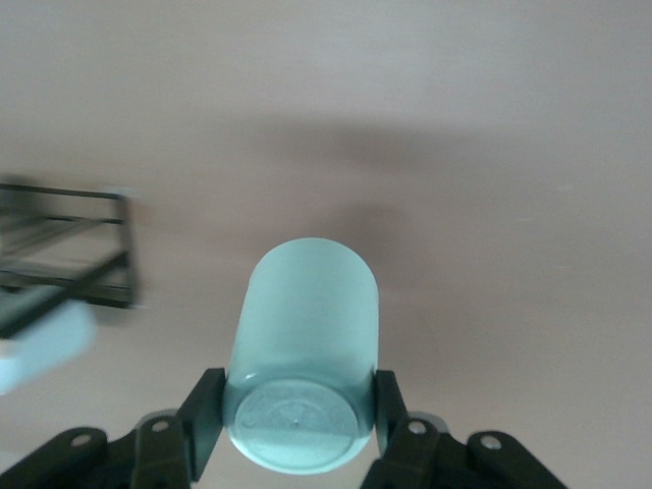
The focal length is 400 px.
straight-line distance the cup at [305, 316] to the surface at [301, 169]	25.0 cm
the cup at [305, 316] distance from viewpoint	14.6 cm
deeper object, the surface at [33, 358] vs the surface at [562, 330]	the surface at [562, 330]
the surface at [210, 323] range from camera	45.4 cm
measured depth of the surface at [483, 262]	39.0 cm
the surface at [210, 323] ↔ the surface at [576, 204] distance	39.7 cm
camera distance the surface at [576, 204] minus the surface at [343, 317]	20.7 cm
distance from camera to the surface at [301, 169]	37.5 cm
